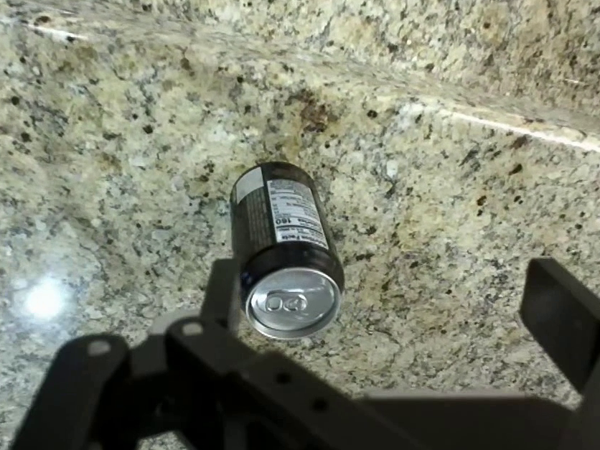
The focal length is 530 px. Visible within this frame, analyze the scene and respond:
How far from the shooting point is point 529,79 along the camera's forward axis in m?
0.507

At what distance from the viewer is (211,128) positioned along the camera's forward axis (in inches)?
14.24

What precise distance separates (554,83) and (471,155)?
176mm

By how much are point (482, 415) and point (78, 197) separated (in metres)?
0.345

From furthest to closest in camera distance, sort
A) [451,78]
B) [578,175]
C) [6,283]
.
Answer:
[451,78], [578,175], [6,283]

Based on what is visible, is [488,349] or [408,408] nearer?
[408,408]

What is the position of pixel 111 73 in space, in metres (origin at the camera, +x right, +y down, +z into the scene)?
(-0.119, -0.096, 0.330)

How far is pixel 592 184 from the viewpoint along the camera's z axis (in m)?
0.441

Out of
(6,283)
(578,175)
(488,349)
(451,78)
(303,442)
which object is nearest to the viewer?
(303,442)

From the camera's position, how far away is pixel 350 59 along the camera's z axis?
459 millimetres

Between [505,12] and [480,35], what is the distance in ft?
0.087

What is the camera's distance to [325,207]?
41.6cm

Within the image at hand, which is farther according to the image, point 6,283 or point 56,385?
point 6,283

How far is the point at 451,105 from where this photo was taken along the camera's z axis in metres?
0.390

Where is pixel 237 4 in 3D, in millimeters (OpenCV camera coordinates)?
(-51, -179, 427)

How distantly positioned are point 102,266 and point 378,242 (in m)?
0.226

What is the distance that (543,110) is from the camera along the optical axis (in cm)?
46.6

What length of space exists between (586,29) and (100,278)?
0.481 metres

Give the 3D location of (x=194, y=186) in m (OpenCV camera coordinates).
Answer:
(-0.078, -0.028, 0.386)

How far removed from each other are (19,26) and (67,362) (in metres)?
0.277

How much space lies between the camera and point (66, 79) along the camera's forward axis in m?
0.327

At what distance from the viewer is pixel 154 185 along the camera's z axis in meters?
0.380
